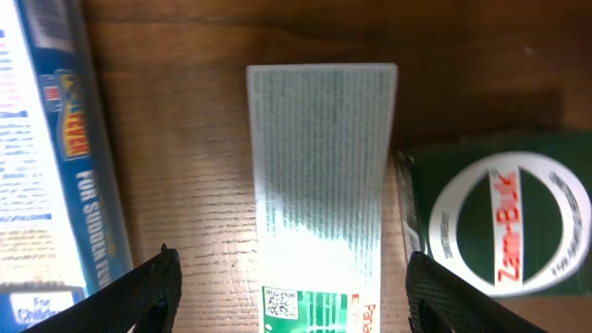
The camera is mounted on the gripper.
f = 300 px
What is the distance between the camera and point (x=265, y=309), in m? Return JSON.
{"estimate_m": 0.122}
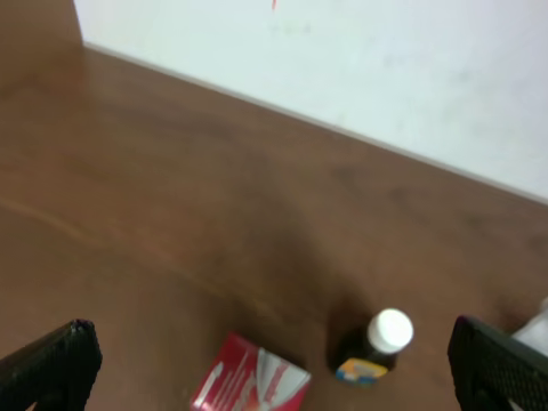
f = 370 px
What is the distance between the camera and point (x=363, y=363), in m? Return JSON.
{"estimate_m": 0.321}
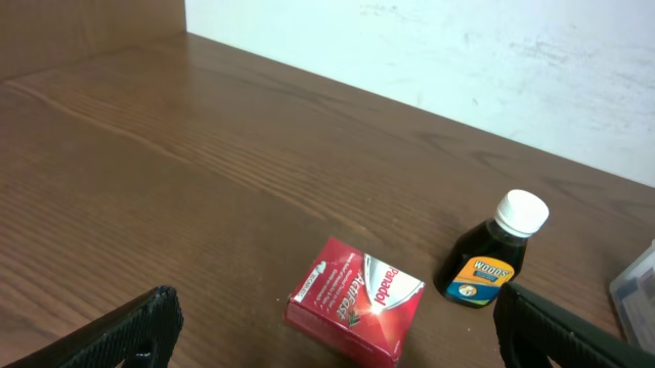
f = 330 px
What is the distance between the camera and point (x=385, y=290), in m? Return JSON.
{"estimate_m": 0.250}
